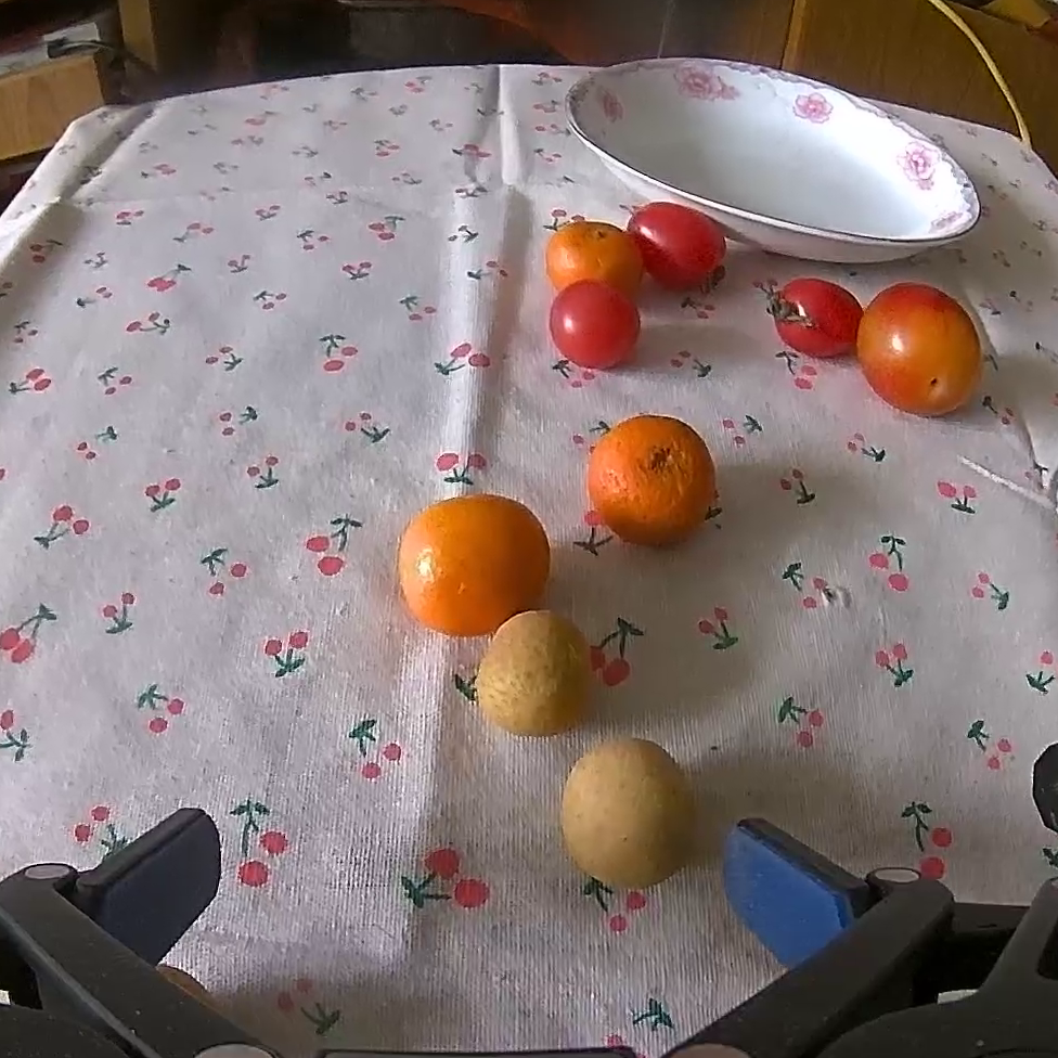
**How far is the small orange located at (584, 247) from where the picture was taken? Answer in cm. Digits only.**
24.1

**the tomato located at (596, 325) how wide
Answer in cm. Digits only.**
2.7

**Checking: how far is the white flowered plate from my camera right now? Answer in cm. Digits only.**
31.2

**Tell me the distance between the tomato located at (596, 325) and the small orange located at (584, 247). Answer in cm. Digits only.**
3.7

